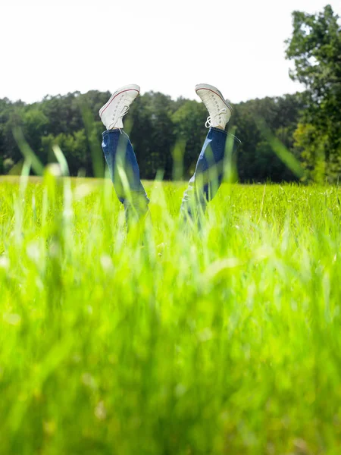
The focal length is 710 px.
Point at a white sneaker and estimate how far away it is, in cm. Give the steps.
Pixel: (214, 105)
Edge pixels: (203, 83), (224, 128)
Apparent size = √((224 - 203)² + (128 - 83)²) = 50 px
Actual size ≈ 21.2 cm
Depth = focal length × actual size / apparent size = 710 × 21.2 / 50 = 301.0 cm
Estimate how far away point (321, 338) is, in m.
1.750
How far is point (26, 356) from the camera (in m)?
1.707
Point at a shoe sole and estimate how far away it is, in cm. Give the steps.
Pixel: (117, 94)
Edge pixels: (98, 111), (135, 84)
Apparent size = √((135 - 98)² + (111 - 84)²) = 46 px
Actual size ≈ 19.3 cm
Depth = focal length × actual size / apparent size = 710 × 19.3 / 46 = 297.9 cm
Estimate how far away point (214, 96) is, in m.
3.065
